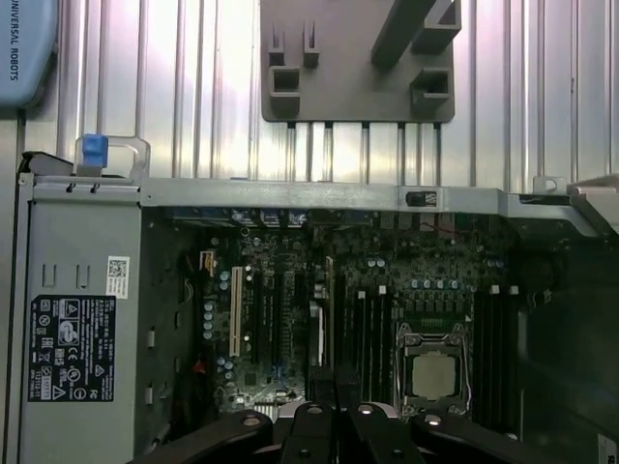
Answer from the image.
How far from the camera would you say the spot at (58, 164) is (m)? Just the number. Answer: 0.25
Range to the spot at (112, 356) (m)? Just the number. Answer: 0.23
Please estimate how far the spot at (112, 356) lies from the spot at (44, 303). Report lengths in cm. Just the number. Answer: 5
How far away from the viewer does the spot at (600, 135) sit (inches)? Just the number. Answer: 17
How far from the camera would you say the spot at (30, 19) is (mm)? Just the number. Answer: 360
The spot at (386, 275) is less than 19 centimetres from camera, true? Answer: no
